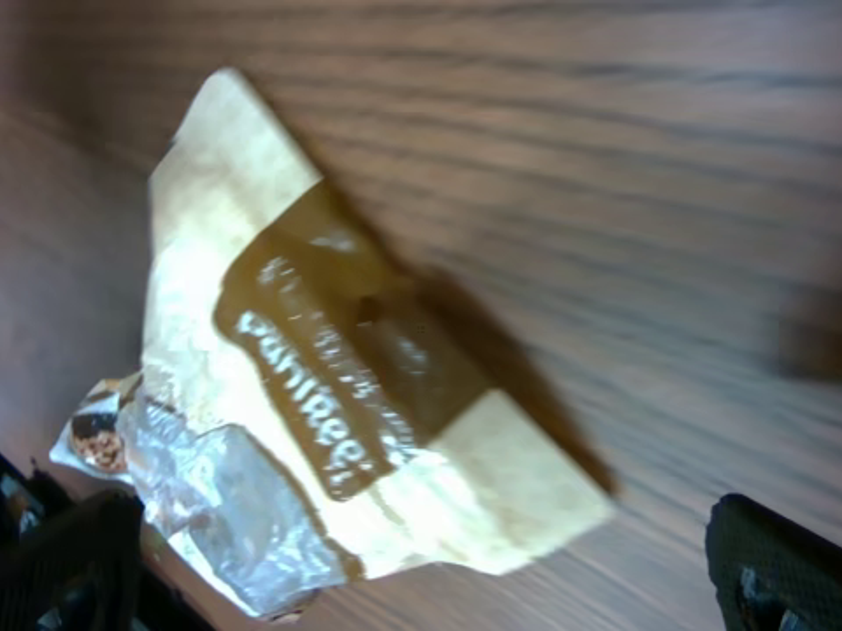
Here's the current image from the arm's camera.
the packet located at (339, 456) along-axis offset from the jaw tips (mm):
56
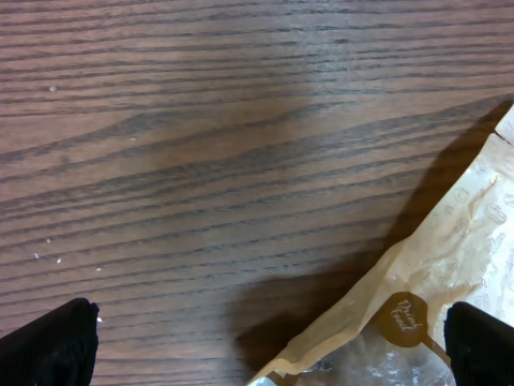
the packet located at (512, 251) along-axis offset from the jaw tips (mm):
42
